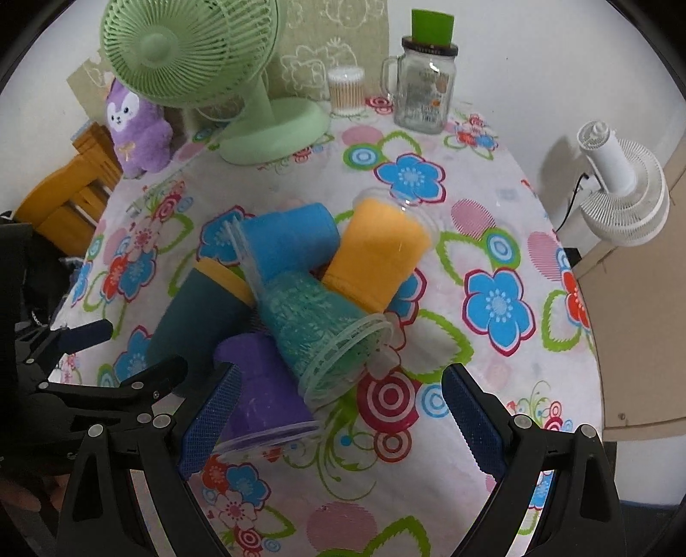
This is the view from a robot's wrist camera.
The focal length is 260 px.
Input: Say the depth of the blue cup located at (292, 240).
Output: 191 mm
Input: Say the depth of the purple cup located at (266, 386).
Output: 151 mm
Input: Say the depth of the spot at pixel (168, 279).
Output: 255 mm
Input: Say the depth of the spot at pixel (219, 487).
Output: 168 mm
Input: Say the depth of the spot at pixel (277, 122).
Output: 318 mm
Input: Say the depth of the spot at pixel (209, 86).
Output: 178 mm
